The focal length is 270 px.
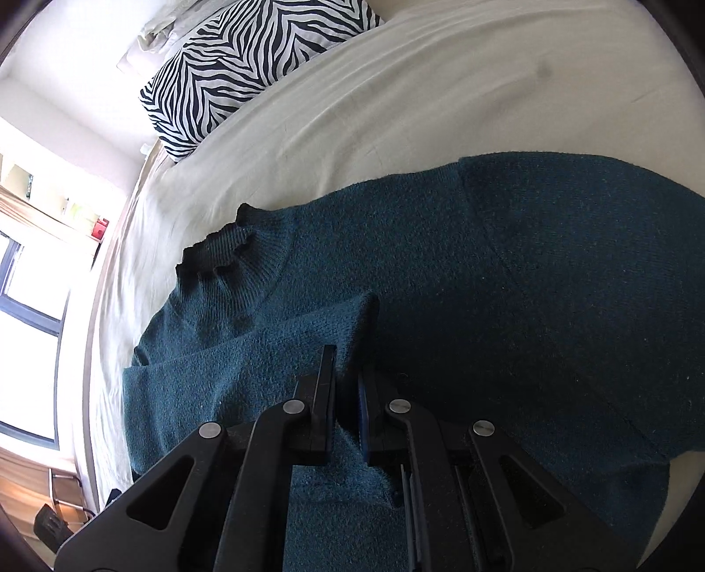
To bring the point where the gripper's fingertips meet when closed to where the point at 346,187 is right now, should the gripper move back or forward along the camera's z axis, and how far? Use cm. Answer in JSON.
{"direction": "forward", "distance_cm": 4.7}

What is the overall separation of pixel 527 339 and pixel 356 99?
0.25 metres

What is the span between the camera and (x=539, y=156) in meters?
0.12

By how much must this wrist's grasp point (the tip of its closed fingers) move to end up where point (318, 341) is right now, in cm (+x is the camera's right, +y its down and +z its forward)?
(-1.5, -0.6, 0.4)

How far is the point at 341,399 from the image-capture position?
0.10 m

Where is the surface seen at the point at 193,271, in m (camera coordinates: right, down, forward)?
(-0.150, -0.010, 0.237)

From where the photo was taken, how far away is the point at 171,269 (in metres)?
0.31

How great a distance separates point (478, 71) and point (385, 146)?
0.377ft

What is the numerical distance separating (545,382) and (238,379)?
6.61 inches

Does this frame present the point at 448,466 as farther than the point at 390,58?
No

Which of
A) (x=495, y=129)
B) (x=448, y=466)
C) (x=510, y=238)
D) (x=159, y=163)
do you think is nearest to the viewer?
(x=448, y=466)

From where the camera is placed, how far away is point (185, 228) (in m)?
0.32

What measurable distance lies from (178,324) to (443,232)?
25.3 centimetres

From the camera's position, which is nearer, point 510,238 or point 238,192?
point 510,238

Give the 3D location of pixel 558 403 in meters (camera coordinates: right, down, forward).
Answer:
(0.090, 0.052, 0.079)

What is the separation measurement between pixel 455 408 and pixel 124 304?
57.9cm

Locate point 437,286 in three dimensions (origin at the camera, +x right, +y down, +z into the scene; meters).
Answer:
(0.043, 0.002, 0.122)

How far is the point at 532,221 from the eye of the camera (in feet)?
0.35

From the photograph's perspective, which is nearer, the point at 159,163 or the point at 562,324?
the point at 562,324

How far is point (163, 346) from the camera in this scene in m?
0.24

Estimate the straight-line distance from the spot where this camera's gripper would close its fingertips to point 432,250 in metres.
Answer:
0.07

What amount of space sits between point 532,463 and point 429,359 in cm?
7.0

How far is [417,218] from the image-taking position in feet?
0.46

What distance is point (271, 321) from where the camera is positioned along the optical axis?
0.564ft

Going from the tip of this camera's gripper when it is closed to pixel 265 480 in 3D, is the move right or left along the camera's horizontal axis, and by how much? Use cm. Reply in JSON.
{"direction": "left", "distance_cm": 1.9}

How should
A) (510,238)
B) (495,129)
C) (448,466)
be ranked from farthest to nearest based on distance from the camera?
(495,129)
(510,238)
(448,466)

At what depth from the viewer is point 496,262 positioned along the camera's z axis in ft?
0.37
